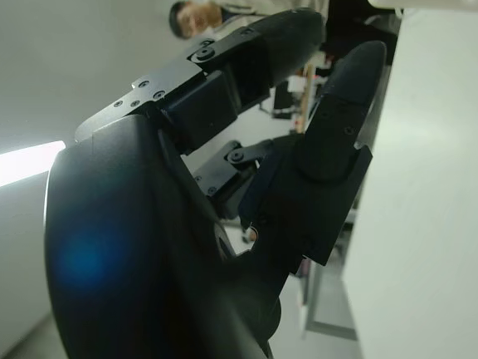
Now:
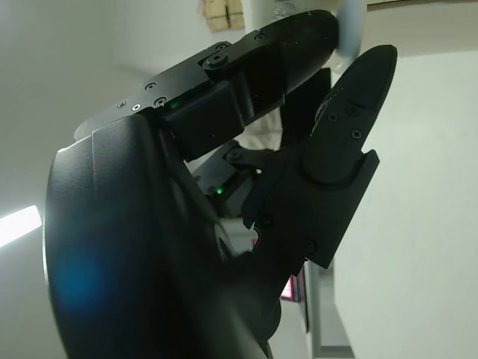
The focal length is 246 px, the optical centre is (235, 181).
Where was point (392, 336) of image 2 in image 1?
[407, 314]
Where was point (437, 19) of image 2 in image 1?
out of view
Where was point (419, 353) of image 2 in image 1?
[437, 329]
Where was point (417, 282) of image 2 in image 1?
[451, 261]
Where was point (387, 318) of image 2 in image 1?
[405, 298]
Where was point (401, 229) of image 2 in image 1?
[445, 210]
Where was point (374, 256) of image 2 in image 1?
[404, 238]
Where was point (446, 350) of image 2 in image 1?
[471, 324]
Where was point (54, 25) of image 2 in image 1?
out of view
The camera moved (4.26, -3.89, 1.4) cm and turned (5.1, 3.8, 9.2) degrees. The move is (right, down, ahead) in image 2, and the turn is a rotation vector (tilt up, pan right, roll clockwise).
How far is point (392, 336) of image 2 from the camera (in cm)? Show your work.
In image 1: (407, 314)
Lens distortion: small
With the camera's turn undone = (407, 314) rotated by (-5.1, -3.8, -9.2) degrees = (412, 308)
Disparity in y = 308 - 336 = -28 px
Pixels from centre = 308 - 181 = 127 px
Depth = (focal length · move down - pixels from centre · move ahead) / disparity = (246 · (-3.89) - 127 · 1.4) / (-28) = (-956.94 - 177.8) / (-28) = -1134.74 / (-28) = 40.5 cm
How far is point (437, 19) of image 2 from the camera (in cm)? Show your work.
In image 1: out of view, so can't triangulate
Depth by eye ≈ 10.4 cm
